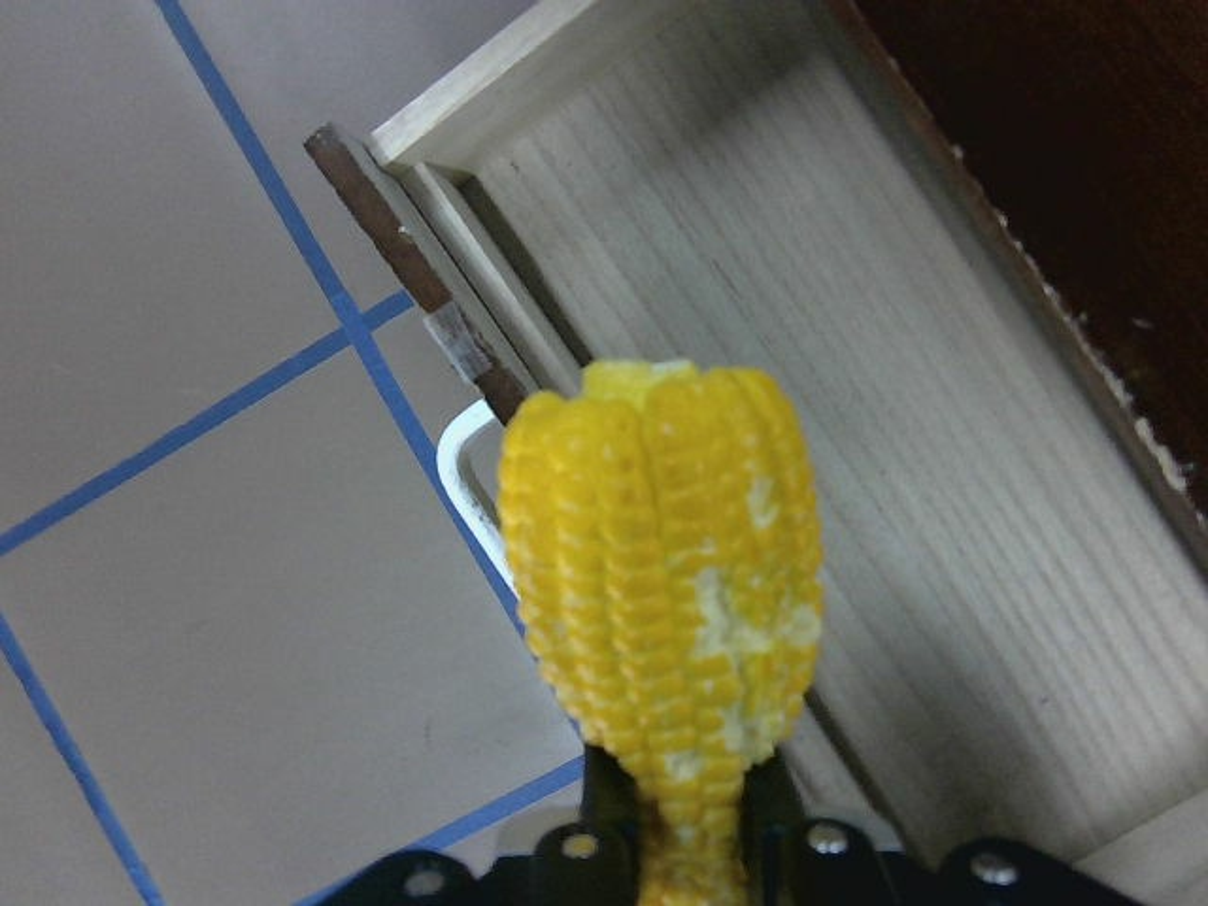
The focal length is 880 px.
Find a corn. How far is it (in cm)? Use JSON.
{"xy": [661, 520], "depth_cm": 12.5}
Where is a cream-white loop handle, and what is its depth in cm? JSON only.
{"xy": [472, 501], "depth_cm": 28.2}
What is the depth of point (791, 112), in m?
0.290
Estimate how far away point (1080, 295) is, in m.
0.230
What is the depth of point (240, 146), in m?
0.424
